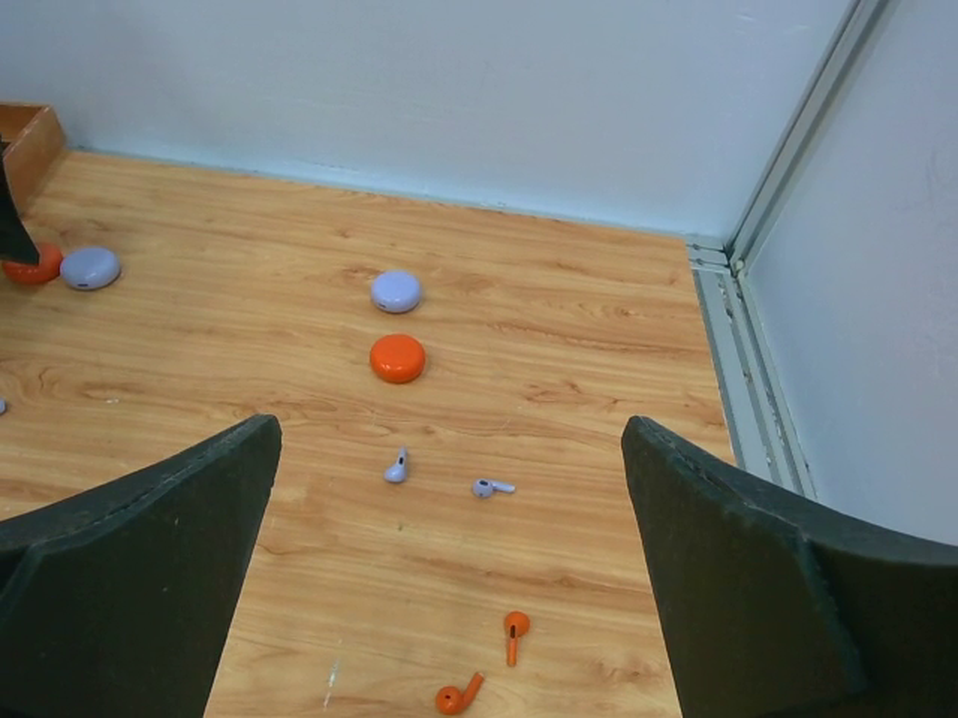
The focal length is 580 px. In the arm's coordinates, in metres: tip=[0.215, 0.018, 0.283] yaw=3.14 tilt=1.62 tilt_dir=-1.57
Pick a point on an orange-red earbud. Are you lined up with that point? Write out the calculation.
Orange-red earbud: at (451, 694)
Going straight down, the gripper lands at: (416, 699)
Offset right in the image ~ 0.021 m
Offset up in the image ~ 0.001 m
Image right, in the arm's axes = (cos(yaw), sin(yaw)) = (cos(3.14), sin(3.14)) = (-1.000, 0.002)
Image up, in the arm's axes = (-sin(yaw), cos(yaw)) = (-0.002, -1.000)
Move = offset right * image right + offset up * image up = 0.021 * (-1.000, 0.002) + 0.001 * (-0.002, -1.000) = (-0.021, -0.001) m
Target = tip + move = (0.215, 0.018) + (-0.021, -0.001) = (0.194, 0.017) m
Length of the move = sqrt((-0.021)**2 + (-0.001)**2) = 0.021 m
Lined up (within 0.02 m)? 0.021 >= 0.02, so no
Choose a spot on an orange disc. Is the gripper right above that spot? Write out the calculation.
Orange disc: at (397, 358)
Going straight down, the gripper lands at: (416, 699)
Offset right in the image ~ -0.034 m
Offset up in the image ~ 0.259 m
Image right, in the arm's axes = (cos(yaw), sin(yaw)) = (cos(3.14), sin(3.14)) = (-1.000, 0.002)
Image up, in the arm's axes = (-sin(yaw), cos(yaw)) = (-0.002, -1.000)
Move = offset right * image right + offset up * image up = -0.034 * (-1.000, 0.002) + 0.259 * (-0.002, -1.000) = (0.033, -0.259) m
Target = tip + move = (0.215, 0.018) + (0.033, -0.259) = (0.248, -0.241) m
Length of the move = sqrt(0.033**2 + (-0.259)**2) = 0.261 m
Lined up (within 0.02 m)? 0.261 >= 0.02, so no
